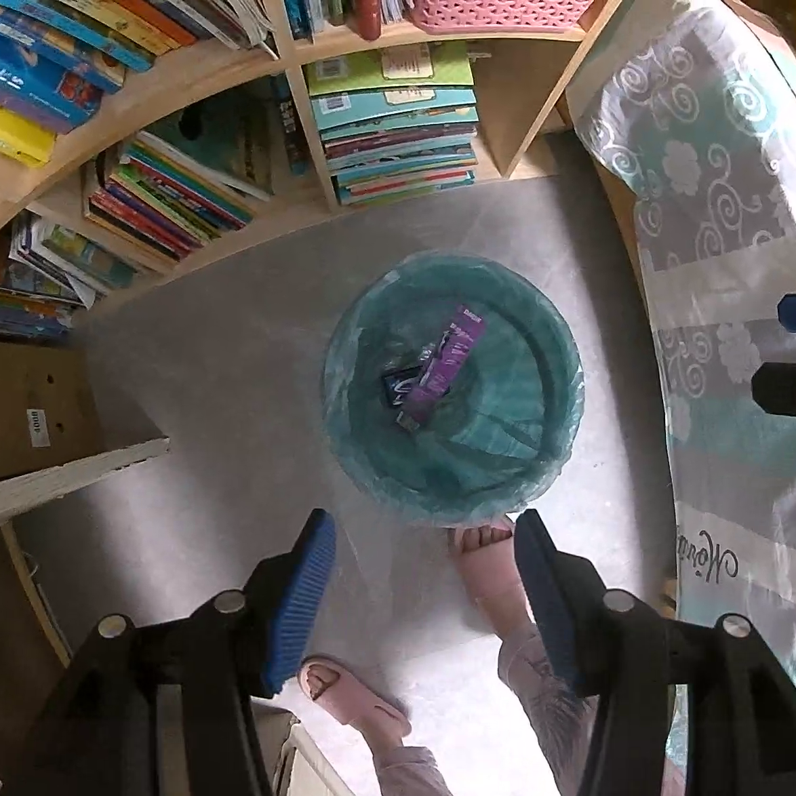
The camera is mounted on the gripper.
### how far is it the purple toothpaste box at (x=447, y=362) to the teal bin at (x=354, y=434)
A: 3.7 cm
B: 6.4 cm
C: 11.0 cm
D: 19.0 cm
D

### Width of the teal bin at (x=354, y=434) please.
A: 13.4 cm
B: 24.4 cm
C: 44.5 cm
B

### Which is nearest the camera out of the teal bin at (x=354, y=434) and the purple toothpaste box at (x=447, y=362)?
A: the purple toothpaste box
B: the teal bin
B

